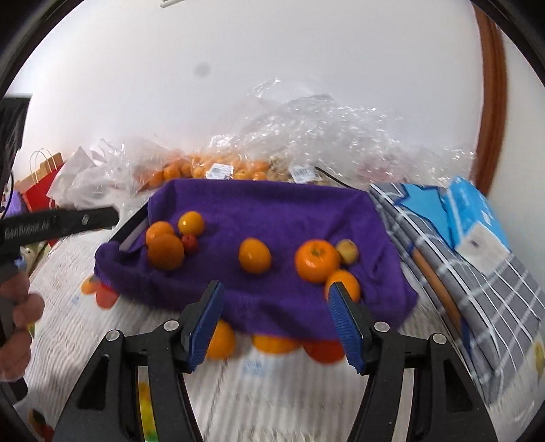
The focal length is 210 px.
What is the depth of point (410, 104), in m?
0.33
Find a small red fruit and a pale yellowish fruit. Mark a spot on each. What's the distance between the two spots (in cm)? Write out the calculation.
Small red fruit: at (189, 242), depth ≈ 22.8 cm
Pale yellowish fruit: at (346, 251), depth ≈ 21.0 cm
Difference in the image plane ≈ 17.4 cm
Depth difference = 22.8 - 21.0 = 1.8 cm
Total distance = sqrt(difference in the image plane^2 + depth difference^2) = sqrt(17.4^2 + 1.8^2) = 17.5 cm
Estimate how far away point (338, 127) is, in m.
0.37
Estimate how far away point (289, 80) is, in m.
0.35
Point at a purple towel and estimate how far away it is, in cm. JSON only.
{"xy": [272, 207], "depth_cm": 31.3}
